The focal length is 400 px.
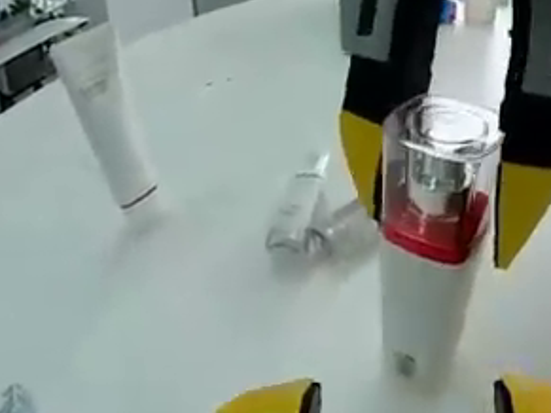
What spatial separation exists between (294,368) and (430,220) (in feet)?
0.486

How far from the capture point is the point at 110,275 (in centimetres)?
33.5

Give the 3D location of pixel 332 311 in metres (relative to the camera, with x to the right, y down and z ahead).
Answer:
(0.037, 0.072, 0.269)

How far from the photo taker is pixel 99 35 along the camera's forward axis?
28.9 cm

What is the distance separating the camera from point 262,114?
20.34 inches

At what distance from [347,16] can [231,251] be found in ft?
0.746

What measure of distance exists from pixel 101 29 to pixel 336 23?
0.691 metres

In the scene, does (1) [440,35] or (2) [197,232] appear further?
(1) [440,35]

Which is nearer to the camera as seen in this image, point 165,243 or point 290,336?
point 290,336

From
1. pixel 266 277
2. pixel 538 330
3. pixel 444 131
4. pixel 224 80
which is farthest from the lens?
pixel 224 80

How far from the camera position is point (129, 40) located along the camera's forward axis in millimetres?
2493

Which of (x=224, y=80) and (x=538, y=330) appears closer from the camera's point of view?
(x=538, y=330)

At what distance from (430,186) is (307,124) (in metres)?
0.359

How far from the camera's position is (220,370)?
0.249 meters

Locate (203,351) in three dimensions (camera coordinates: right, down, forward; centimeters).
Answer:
(-5.4, 9.7, 26.2)

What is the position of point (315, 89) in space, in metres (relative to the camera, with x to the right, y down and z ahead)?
(0.052, -0.165, 0.554)

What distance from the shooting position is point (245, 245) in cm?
33.5

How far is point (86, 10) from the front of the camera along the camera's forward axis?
2.464 metres

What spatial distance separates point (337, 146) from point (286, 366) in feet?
0.844

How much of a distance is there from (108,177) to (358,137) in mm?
266

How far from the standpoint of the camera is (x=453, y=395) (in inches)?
7.92

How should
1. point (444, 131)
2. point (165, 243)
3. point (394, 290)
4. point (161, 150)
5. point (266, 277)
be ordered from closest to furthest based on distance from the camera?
point (444, 131) → point (394, 290) → point (266, 277) → point (165, 243) → point (161, 150)

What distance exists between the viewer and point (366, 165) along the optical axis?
0.538ft
